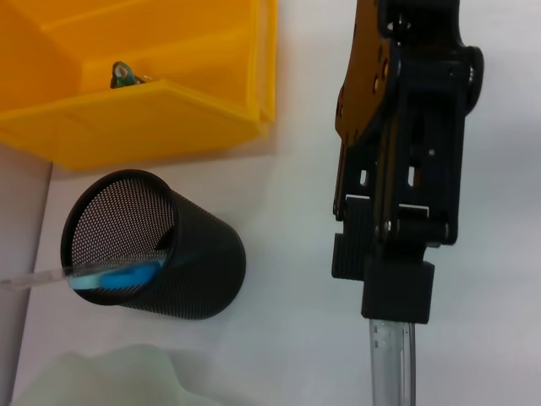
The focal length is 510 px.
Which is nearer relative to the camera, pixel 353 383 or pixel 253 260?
pixel 353 383

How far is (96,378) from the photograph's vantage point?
340mm

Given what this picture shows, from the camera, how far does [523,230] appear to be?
325 mm

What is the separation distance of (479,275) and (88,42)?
0.383 metres

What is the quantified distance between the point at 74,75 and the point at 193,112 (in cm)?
20.9

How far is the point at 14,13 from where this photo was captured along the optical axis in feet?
1.402

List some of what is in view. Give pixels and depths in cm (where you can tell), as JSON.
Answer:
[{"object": "ruler", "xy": [34, 277], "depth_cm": 28.0}, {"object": "grey barrel", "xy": [389, 356]}]

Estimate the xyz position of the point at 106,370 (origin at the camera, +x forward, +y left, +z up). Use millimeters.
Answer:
(337, 102, -108)

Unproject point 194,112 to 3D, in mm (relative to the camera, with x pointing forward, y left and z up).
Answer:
(342, 46, 61)

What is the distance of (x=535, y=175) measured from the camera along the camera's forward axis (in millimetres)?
332

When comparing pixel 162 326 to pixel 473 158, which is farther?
pixel 162 326

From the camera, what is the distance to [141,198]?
0.348 meters

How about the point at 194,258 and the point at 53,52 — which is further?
the point at 53,52

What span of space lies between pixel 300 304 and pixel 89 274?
0.482 feet

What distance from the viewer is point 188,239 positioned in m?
0.307

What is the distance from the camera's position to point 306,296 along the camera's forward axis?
363 mm

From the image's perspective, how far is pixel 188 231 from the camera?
1.011 feet

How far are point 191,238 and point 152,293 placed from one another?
0.039 metres
